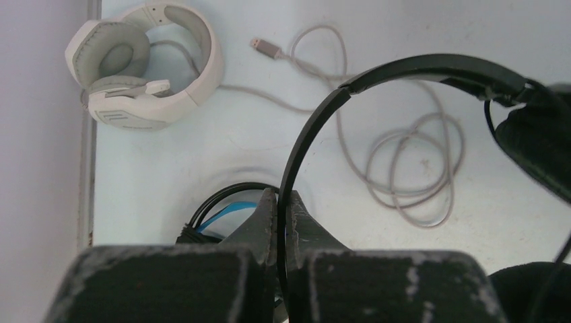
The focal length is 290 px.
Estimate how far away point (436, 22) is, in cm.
39.4
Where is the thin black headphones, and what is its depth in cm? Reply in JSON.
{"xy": [532, 136], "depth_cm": 11.7}
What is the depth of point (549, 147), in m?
0.112
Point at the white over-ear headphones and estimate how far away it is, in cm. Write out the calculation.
Position in the image: (133, 102)
Edges: (88, 92), (213, 32)
Size in pixels = sqrt((213 - 88)^2 + (92 - 32)^2) = 139 px
True size ≈ 18.4 cm
Depth = focal length * true size / size in pixels = 290 * 18.4 / 139 = 38.4 cm
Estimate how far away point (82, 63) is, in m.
0.377
